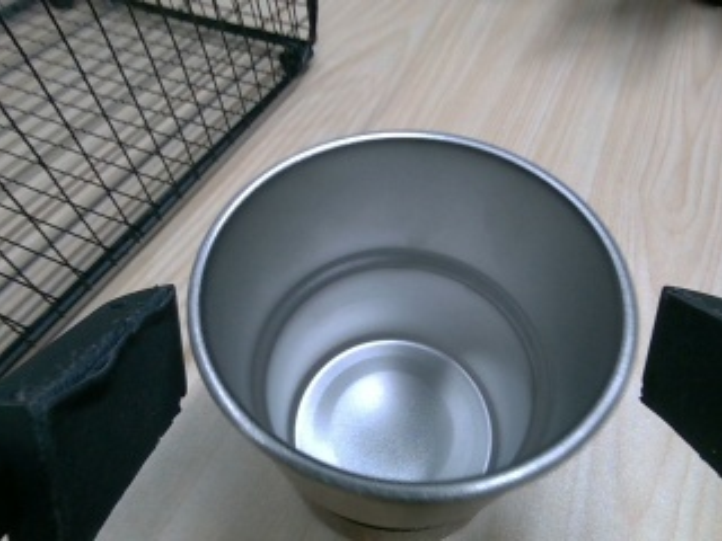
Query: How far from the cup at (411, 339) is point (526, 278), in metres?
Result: 0.044 m.
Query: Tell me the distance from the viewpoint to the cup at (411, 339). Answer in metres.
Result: 0.149 m.
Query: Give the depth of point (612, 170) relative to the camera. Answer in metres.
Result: 0.226 m.
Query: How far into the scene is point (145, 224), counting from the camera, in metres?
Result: 0.203 m.
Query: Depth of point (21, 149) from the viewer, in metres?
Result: 0.242 m.
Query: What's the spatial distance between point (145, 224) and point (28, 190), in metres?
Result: 0.069 m.
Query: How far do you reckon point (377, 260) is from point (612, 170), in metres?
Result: 0.152 m.
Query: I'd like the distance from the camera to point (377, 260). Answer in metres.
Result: 0.135 m.
